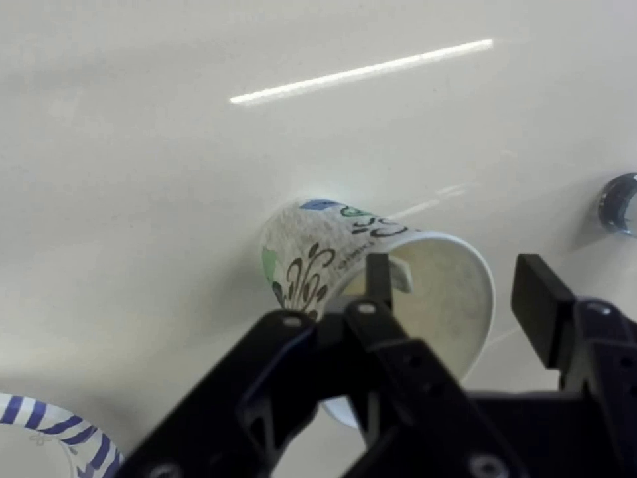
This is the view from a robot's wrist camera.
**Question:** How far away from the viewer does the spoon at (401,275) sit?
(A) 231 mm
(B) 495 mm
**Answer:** A

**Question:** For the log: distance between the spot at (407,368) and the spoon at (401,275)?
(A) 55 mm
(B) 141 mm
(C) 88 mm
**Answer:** B

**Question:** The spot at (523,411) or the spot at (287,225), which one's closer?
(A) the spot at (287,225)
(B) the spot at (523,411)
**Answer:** B

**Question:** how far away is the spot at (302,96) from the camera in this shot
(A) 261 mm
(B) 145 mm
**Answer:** A

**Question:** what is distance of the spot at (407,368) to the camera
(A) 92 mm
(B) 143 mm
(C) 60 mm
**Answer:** A

